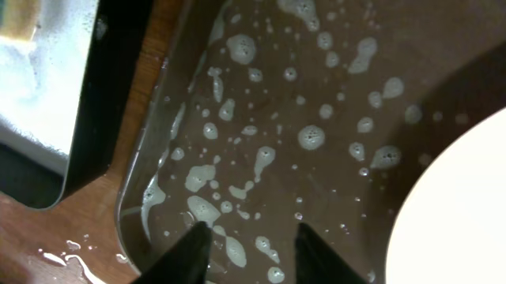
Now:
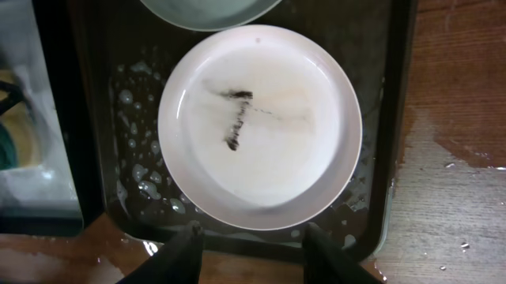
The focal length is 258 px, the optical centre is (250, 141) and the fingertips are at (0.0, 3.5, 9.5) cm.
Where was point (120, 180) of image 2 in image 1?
[159, 176]
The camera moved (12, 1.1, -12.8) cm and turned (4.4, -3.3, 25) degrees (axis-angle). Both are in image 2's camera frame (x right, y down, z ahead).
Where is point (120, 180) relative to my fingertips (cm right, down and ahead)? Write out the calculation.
Same point in image 1: (159, 176)
Lens distortion: small
With the camera's turn undone = (159, 176) rotated by (-4.4, 3.3, -25) degrees = (201, 227)
Disparity in x = 201 − 120 = 81 px
Pixels from centre = 201 − 250 = -49 px
Depth = (focal length × move right − pixels from centre × move ahead) ÷ disparity = (258 × 12 − (-49) × (-12.8)) ÷ 81 = (3096 − 627.2) ÷ 81 = 2468.8 ÷ 81 = 30.5 cm
Right of the camera ≈ -15.5 cm
Down from the camera ≈ 4.7 cm
Offset = (right, down, depth) − fingertips = (-15.5, 4.7, 30.5) − (0.0, 3.5, 9.5) = (-15.5, 1.2, 21.0) cm
Between the fingers? no
